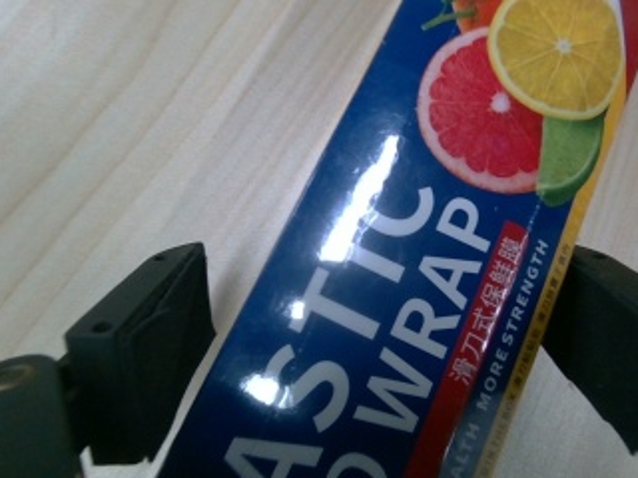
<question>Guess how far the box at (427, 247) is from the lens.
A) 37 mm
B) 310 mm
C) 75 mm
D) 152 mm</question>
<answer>C)</answer>
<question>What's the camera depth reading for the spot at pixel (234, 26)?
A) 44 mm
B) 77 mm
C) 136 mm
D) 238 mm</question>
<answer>C)</answer>
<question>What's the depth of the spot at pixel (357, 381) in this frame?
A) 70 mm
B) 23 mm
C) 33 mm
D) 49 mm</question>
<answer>A)</answer>
